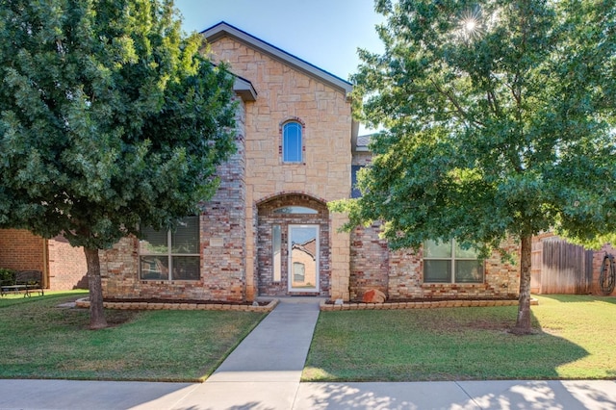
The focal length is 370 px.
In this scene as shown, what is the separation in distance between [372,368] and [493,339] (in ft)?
9.51

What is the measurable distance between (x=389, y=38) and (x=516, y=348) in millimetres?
6230

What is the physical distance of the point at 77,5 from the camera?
621 centimetres

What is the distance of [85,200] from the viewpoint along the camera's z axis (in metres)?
7.22

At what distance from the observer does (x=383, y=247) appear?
11.1 meters

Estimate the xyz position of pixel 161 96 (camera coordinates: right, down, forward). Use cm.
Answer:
(-260, -192, 662)

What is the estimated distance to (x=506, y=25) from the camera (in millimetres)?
6461

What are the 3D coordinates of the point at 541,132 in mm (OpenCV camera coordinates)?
(3709, -1155, 5934)

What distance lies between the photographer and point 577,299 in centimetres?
1121

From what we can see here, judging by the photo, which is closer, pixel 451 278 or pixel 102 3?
pixel 102 3

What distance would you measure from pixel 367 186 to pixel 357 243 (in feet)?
11.4

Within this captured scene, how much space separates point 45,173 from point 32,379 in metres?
3.06

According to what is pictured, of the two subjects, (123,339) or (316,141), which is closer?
(123,339)

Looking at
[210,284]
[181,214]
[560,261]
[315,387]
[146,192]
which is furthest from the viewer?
[560,261]

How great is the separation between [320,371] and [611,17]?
7122 mm

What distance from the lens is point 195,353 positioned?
6.07 m

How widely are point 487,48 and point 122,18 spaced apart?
6389mm

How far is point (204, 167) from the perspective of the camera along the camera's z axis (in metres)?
7.66

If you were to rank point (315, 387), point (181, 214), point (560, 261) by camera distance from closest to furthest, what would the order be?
point (315, 387)
point (181, 214)
point (560, 261)

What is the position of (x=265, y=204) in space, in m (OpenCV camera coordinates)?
(-1.35, -0.02, 11.75)

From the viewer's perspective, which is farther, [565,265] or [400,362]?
[565,265]

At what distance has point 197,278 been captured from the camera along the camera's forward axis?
10664mm

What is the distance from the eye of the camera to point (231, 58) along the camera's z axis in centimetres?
1099
